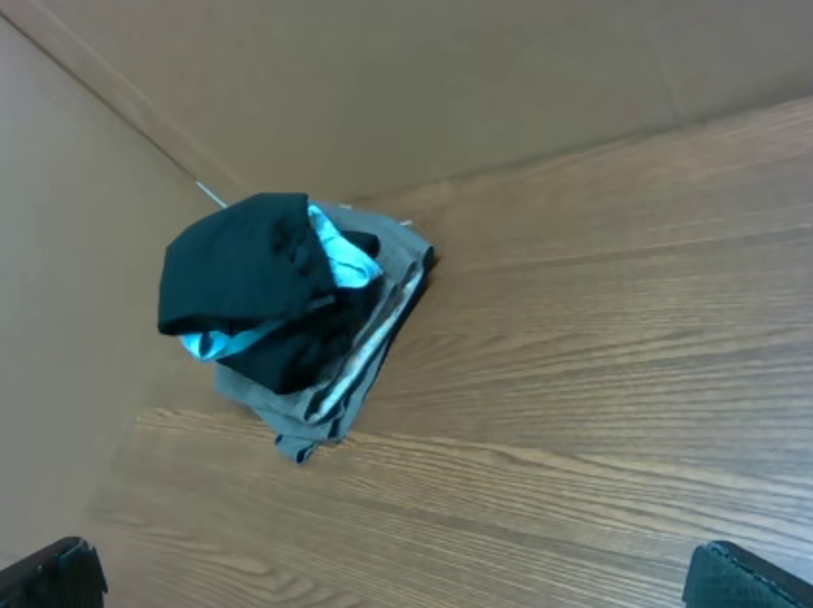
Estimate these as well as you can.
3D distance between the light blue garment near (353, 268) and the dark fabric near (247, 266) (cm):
11.4
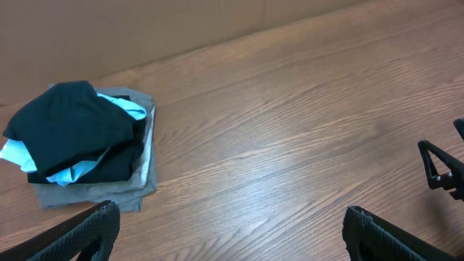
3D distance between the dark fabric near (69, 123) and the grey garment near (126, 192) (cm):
19.1
